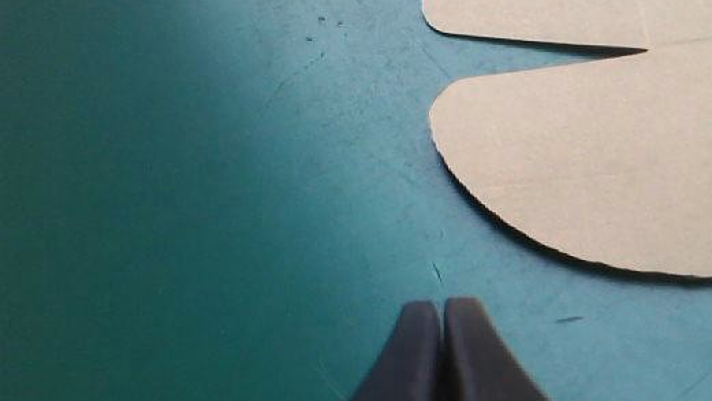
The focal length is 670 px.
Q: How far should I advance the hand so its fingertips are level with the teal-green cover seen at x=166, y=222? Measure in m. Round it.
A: 0.17 metres
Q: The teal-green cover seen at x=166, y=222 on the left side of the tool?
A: yes
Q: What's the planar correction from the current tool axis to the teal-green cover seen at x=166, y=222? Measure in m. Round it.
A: left by 0.12 metres and down by 0.05 metres
